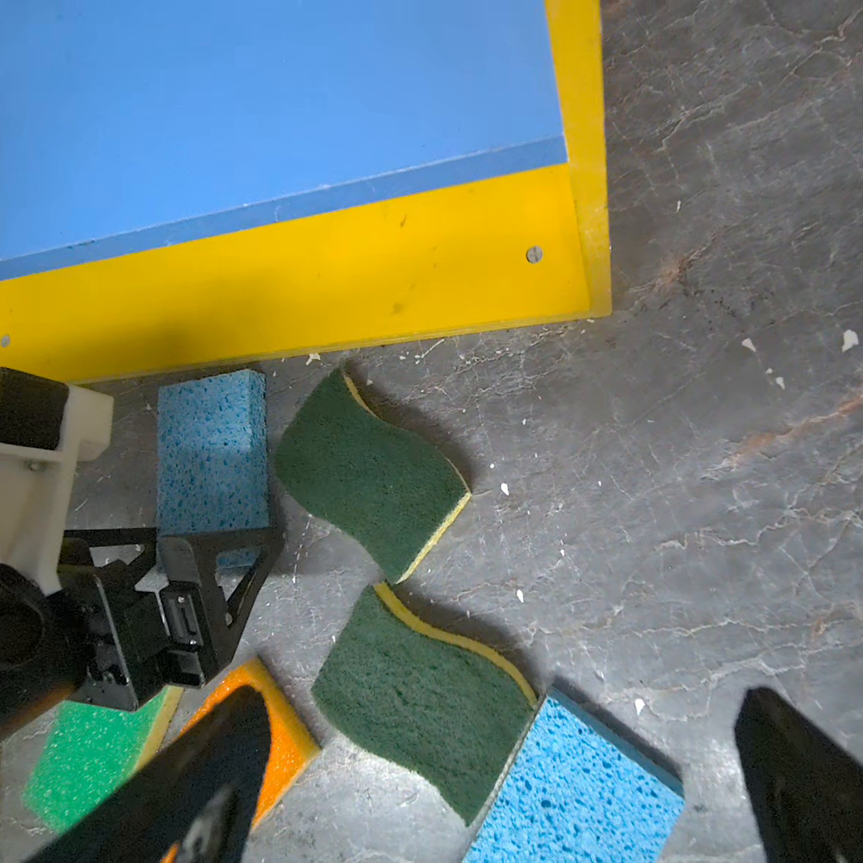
On a mirror-reversed display of this view, which side of the light blue sponge located at <589, 801> would the green sponge located at <359, 469> show up on, right or left?
Right.
If this photo were flipped top-to-bottom, on which side of centre would the blue board located at <57, 133> be: right or left?
Left.
Which way should I push the green sponge located at <359, 469> to get it closer to the light blue sponge located at <589, 801>: right or left, from the camera's view?
Right.
If you ran np.flipud on the photo, which side would the blue board located at <57, 133> appear on, right or left?
Left.
